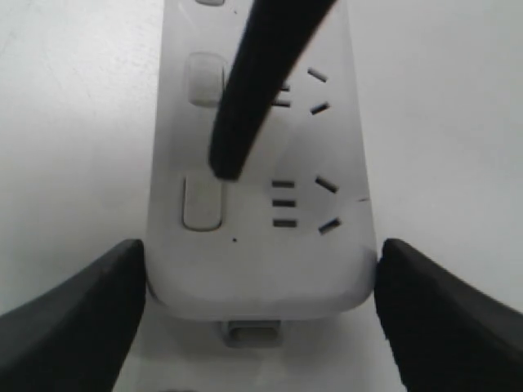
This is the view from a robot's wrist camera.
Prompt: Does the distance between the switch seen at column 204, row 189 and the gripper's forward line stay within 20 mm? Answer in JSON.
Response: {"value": false}

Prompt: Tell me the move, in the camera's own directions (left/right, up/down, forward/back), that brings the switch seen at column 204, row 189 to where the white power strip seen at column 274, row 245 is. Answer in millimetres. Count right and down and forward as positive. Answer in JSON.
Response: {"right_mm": 20, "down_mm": 15, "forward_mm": -3}

